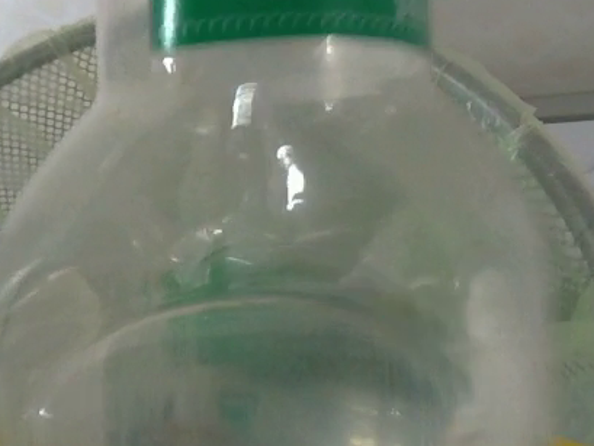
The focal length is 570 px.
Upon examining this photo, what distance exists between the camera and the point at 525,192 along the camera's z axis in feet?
0.488

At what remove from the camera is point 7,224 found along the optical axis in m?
0.228

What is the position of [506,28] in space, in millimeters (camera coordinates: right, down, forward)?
(155, -144, 430)

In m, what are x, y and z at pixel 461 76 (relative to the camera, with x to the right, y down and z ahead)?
(0.046, -0.041, 0.162)

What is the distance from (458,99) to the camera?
0.540 feet

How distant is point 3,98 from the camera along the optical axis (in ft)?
0.693

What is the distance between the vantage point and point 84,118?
8.65 inches

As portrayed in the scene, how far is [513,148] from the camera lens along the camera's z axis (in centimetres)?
15.0

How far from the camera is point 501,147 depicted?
0.515 ft

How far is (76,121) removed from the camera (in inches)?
8.94

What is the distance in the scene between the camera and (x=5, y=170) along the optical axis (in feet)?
0.746
